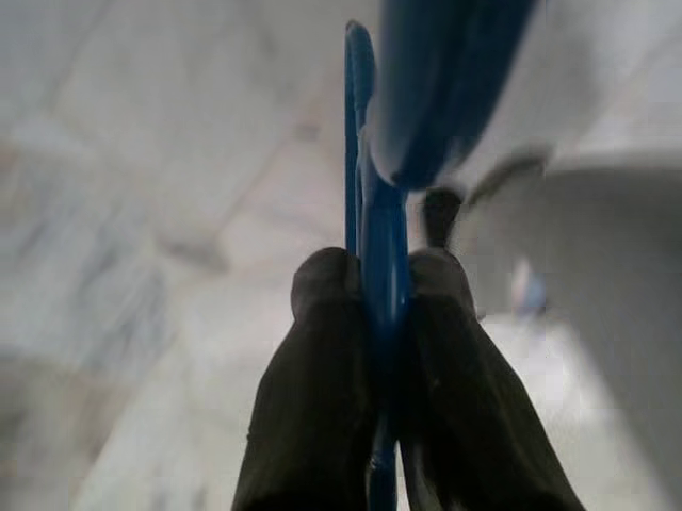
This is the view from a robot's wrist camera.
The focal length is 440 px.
closer one? point (429, 320) / point (311, 171)
[a] point (429, 320)
[b] point (311, 171)

a

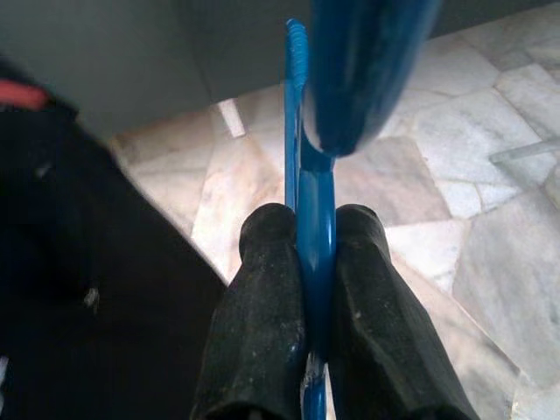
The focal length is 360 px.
closer one? point (414, 176) / point (530, 318)
[a] point (414, 176)
[b] point (530, 318)

b

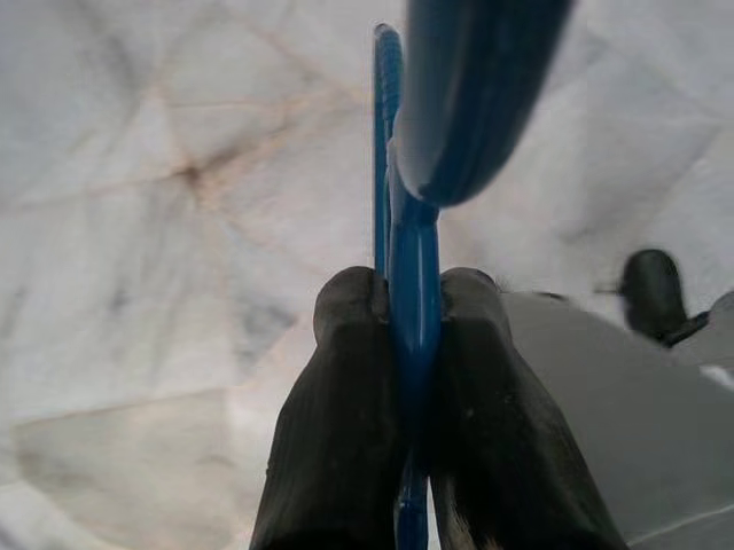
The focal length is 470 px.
closer one? point (24, 77) / point (439, 364)
[a] point (24, 77)
[b] point (439, 364)

b

